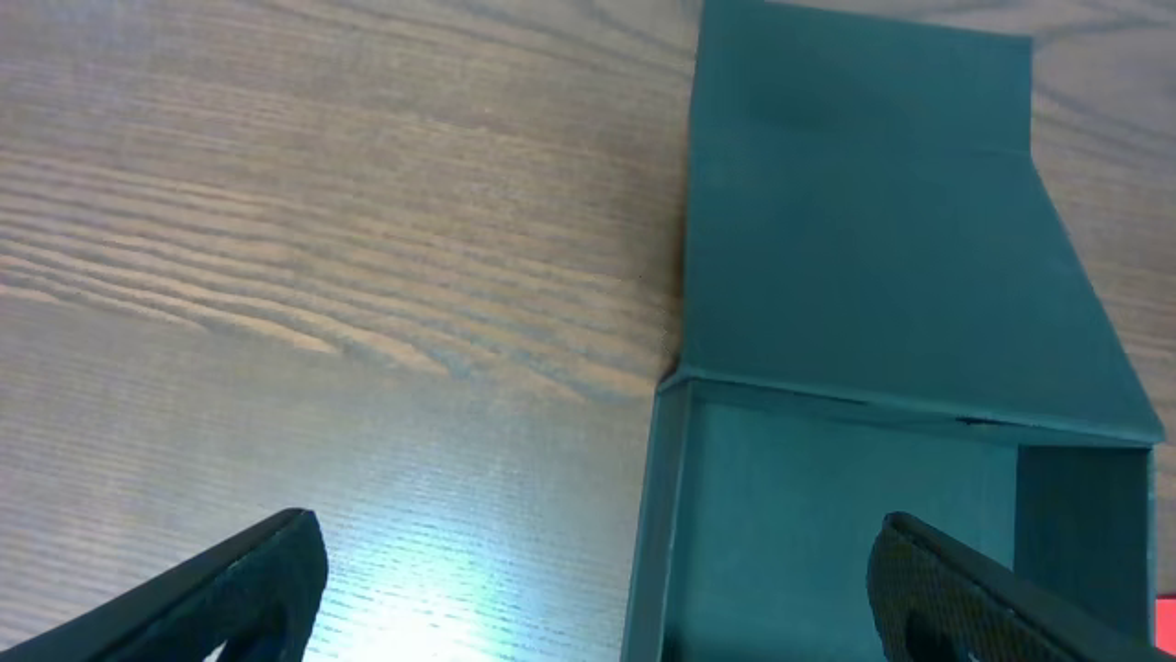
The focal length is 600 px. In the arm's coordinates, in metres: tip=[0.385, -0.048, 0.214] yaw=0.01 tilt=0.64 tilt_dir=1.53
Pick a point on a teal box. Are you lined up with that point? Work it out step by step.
Teal box: pixel (904, 377)
Spot straight below the gripper: (574, 472)
Offset right in the image ~ 0.137 m
Offset up in the image ~ 0.044 m
Image right, in the arm's axes = (cos(yaw), sin(yaw)) = (cos(0.01), sin(0.01)) = (1.000, 0.010)
Image up, in the arm's axes = (-sin(yaw), cos(yaw)) = (-0.010, 1.000)
Move = offset right * image right + offset up * image up = 0.137 * (1.000, 0.010) + 0.044 * (-0.010, 1.000) = (0.137, 0.045) m
Target = tip + move = (0.385, -0.048) + (0.137, 0.045) = (0.522, -0.003) m
Distance to move = sqrt(0.137**2 + 0.045**2) = 0.144 m
Lined up (within 0.02 m)? 0.144 >= 0.02, so no
